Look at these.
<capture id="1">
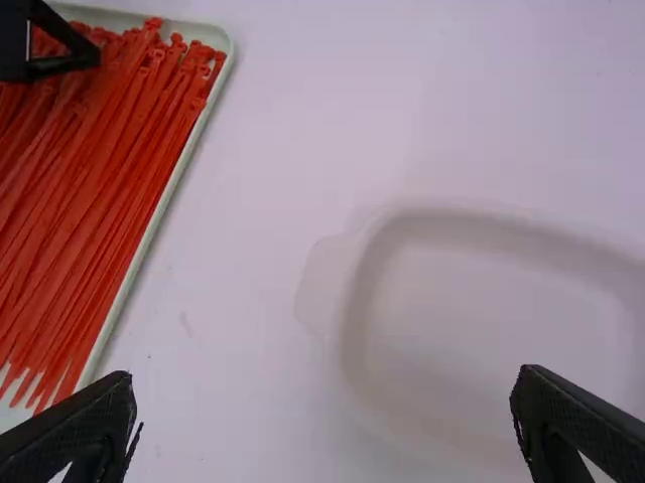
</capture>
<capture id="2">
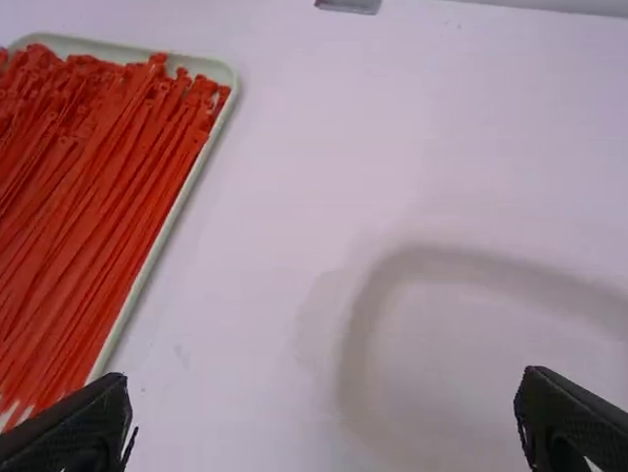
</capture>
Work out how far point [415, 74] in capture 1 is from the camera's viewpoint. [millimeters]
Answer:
Looks like 323mm.
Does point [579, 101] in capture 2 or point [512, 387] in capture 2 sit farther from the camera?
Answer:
Point [579, 101] in capture 2 sits farther back.
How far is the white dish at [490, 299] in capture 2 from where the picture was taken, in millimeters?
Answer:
Its depth is about 271mm.
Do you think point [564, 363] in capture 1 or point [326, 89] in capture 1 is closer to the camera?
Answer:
That's point [564, 363] in capture 1.
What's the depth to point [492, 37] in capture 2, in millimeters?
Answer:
Depth: 367mm.
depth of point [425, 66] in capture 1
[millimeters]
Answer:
About 324mm from the camera.
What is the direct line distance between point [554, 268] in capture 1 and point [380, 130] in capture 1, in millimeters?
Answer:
About 159mm apart.
